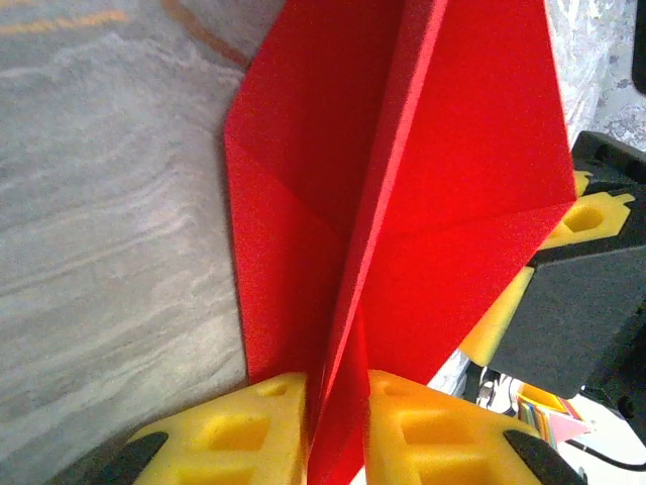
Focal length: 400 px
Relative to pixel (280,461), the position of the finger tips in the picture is higher.
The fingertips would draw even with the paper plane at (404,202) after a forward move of 0.7 cm.
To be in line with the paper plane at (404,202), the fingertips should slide 1.4 cm to the right.
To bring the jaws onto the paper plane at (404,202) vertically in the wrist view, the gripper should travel 4.5 cm up.
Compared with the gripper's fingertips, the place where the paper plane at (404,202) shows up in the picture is higher.
